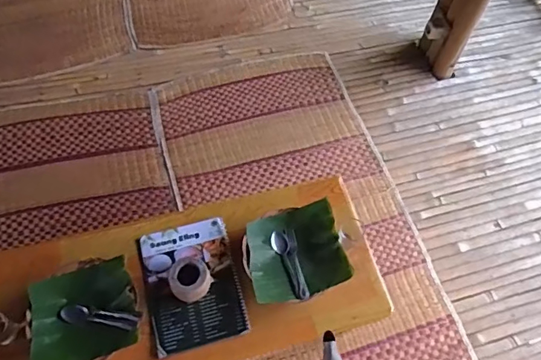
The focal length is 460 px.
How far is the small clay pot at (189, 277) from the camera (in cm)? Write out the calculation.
Edges: (189, 256), (189, 303)
Real size ~ 11.1 cm
Size in pixels = 303 - 256 = 47 px
Distance from the camera = focal length * real size / size in pixels = 460 * 11.1 / 47 = 108.6 cm
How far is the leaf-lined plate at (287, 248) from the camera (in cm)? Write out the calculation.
Edges: (244, 268), (342, 235)
Real size ~ 25.4 cm
Size in pixels = sqrt((342 - 244)**2 + (268 - 235)**2) = 103 px
Distance from the camera = focal length * real size / size in pixels = 460 * 25.4 / 103 = 113.4 cm
